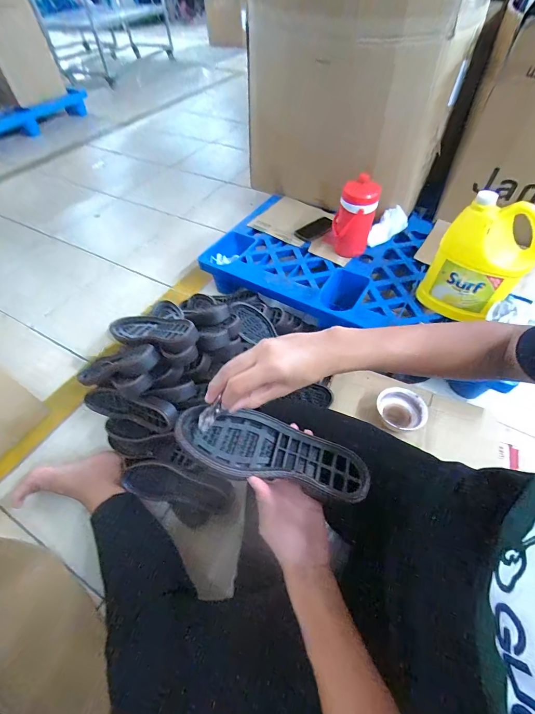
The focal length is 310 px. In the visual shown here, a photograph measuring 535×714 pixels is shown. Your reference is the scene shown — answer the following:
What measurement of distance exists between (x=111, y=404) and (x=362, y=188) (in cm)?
90.0

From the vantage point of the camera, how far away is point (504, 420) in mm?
811

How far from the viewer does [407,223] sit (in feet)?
3.684

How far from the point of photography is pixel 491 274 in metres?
0.740

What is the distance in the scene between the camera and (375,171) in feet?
4.368

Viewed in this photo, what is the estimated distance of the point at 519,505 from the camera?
32.5 cm

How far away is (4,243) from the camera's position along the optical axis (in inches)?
57.67

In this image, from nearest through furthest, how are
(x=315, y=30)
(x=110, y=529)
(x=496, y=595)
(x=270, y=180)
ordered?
(x=496, y=595)
(x=110, y=529)
(x=315, y=30)
(x=270, y=180)

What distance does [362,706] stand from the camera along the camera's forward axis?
281 mm

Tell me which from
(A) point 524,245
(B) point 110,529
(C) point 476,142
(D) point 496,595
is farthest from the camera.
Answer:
(C) point 476,142

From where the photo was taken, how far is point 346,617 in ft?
1.096

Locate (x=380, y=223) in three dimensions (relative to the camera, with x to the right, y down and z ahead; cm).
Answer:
(39.2, -46.0, 108.3)

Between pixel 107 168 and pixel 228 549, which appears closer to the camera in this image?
pixel 228 549

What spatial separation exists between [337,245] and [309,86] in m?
0.512

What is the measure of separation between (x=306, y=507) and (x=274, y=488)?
0.045 m

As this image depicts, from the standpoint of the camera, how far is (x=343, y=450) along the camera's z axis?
0.433 meters

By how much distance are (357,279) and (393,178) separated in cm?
65.3

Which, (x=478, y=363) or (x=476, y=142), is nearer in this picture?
(x=478, y=363)

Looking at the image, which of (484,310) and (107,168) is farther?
(107,168)

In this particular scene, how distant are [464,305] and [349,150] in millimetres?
796

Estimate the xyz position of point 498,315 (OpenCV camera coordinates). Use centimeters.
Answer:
(52.5, -9.4, 71.1)

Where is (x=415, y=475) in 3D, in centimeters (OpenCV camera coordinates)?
(20.7, 16.5, 43.8)

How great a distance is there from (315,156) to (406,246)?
54.3cm
